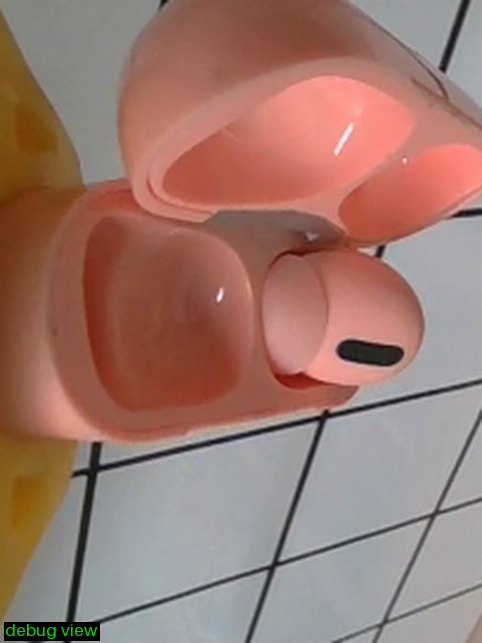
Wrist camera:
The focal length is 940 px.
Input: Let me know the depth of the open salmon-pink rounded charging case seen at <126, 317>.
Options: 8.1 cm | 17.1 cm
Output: 8.1 cm
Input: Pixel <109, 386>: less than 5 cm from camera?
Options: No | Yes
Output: No
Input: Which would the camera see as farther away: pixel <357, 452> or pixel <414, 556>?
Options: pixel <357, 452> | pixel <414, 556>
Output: pixel <414, 556>
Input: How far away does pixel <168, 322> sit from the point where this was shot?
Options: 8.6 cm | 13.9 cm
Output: 8.6 cm
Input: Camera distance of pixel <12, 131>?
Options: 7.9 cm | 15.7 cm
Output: 7.9 cm
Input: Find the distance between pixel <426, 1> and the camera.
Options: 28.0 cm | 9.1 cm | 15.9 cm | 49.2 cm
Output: 28.0 cm
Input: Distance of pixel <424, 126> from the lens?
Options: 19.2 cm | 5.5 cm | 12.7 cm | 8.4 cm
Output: 8.4 cm
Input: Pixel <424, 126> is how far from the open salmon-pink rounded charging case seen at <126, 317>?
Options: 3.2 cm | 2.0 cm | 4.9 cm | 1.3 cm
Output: 3.2 cm
